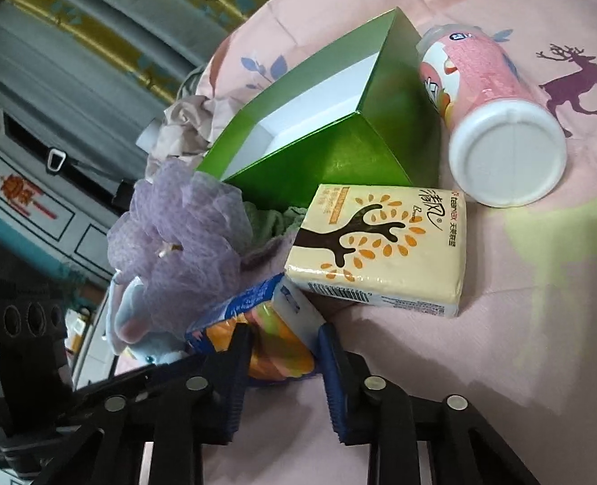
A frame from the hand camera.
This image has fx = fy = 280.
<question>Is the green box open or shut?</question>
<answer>The green box is open.</answer>
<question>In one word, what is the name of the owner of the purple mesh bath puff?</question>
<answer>Unknown</answer>
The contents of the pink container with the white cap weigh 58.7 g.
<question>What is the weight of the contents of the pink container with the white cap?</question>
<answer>58.7 g</answer>
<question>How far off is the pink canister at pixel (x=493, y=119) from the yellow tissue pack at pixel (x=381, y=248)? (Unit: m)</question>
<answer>0.067 metres</answer>
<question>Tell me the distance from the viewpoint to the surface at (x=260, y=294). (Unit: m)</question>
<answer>0.116 metres</answer>
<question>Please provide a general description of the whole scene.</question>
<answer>Several household items, including a purple mesh puff, a green box, a cream-coloured pack with a tree design and a pink container with a white cap, rest on a pink patterned fabric. A black gripper is positioned around a blue and orange pack in the foreground. Grey curtains with a patterned band are visible in the background.</answer>
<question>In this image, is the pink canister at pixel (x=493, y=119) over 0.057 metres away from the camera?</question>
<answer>yes</answer>
